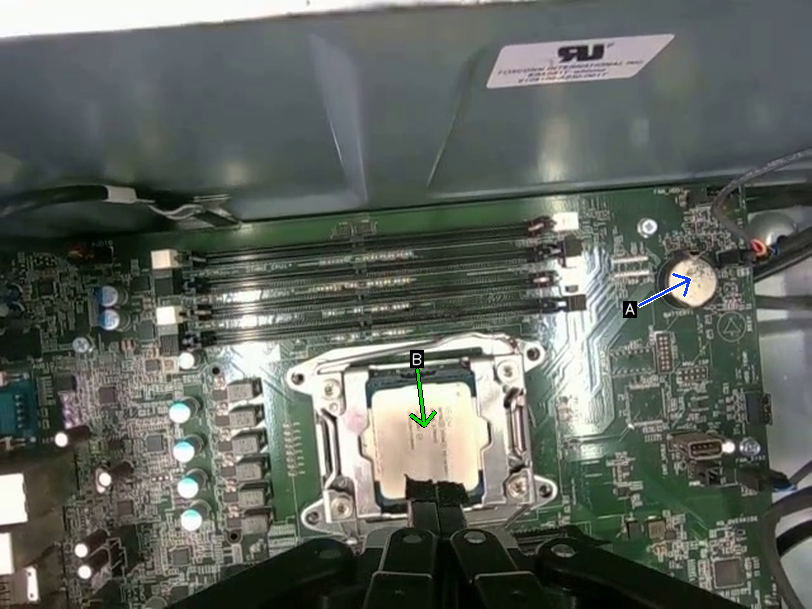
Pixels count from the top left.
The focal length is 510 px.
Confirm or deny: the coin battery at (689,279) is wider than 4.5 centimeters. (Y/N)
N
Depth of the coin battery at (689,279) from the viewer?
about 20.1 centimeters
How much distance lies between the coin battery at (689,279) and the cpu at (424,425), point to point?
about 12.1 centimeters
